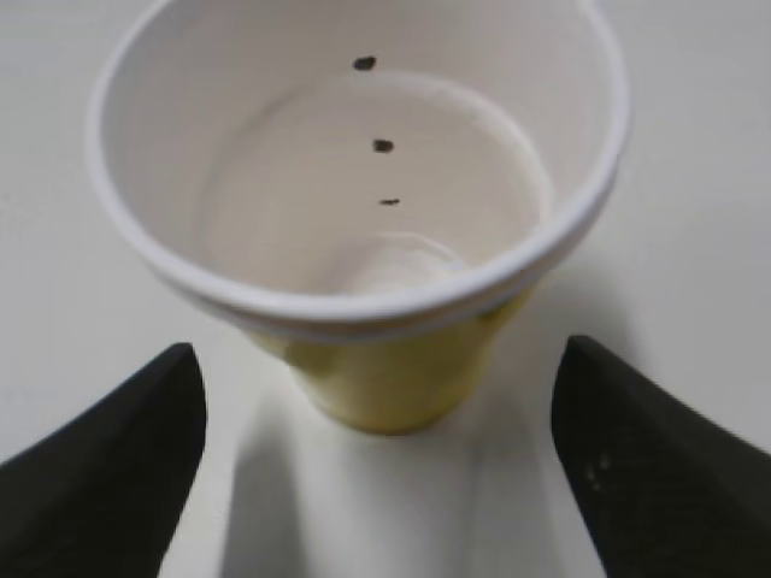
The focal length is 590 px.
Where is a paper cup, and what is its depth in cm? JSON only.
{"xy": [352, 175], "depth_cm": 13.4}
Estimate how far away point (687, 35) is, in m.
0.207
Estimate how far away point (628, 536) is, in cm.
9.3
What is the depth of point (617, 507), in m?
0.096
